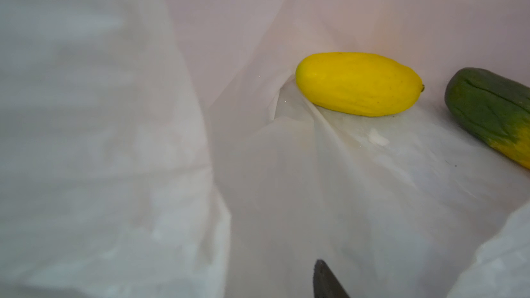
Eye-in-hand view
(1) Report the depth value at the yellow oblong fruit @ (358, 83).
a. 128 mm
b. 58 mm
c. 189 mm
d. 86 mm
Solution: c
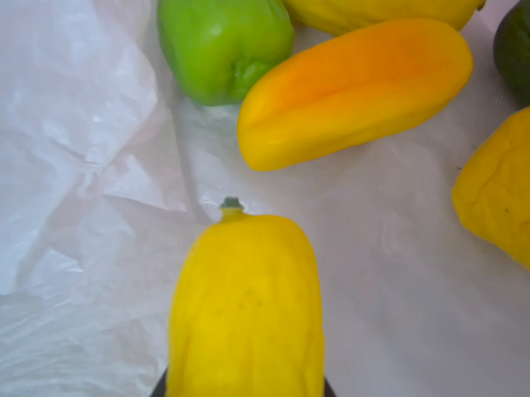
(2) Report the depth value at the orange oblong fruit.
a. 312 mm
b. 147 mm
Solution: b
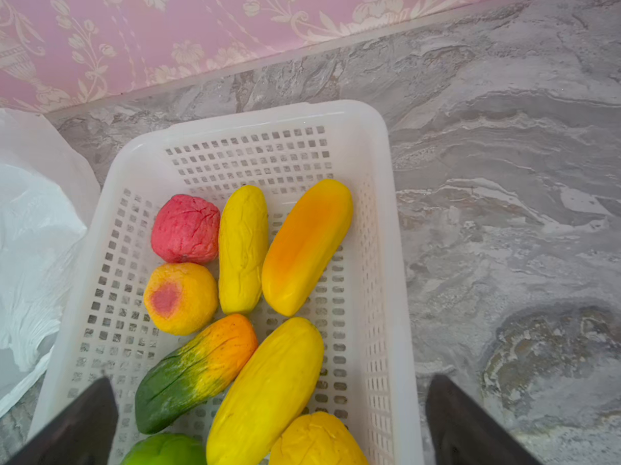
(3) Report the depth value at the yellow oblong fruit @ (311, 234).
a. 306 mm
b. 144 mm
Solution: a
